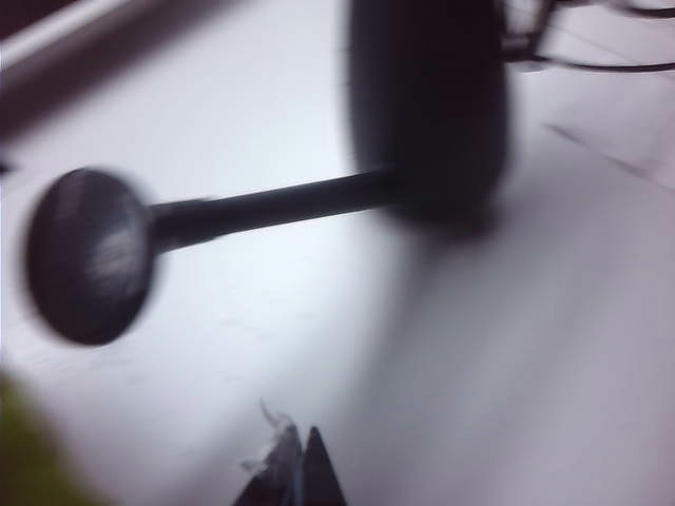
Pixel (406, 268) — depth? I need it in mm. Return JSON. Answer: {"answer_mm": 384}
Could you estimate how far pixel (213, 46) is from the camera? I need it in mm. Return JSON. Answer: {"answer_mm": 528}
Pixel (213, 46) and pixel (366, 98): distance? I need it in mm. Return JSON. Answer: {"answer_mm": 291}
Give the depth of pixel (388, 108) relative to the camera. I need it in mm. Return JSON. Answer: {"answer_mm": 313}
